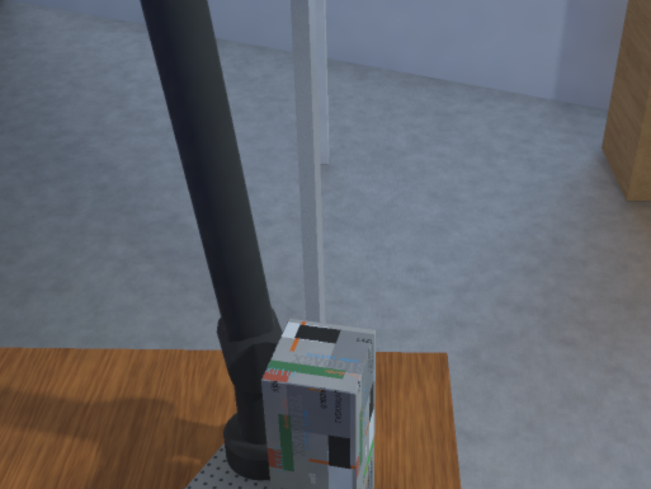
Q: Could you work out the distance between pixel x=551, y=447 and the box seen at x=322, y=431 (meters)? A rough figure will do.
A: Best guess: 1.32 meters.
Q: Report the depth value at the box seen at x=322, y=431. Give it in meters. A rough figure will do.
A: Roughly 0.63 meters from the viewpoint.
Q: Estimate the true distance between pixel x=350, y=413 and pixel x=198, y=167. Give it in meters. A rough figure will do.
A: That's roughly 0.21 meters.
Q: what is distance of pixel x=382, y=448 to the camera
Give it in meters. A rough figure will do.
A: Around 0.82 meters.
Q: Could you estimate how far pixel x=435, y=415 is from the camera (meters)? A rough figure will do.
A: Depth: 0.85 meters.
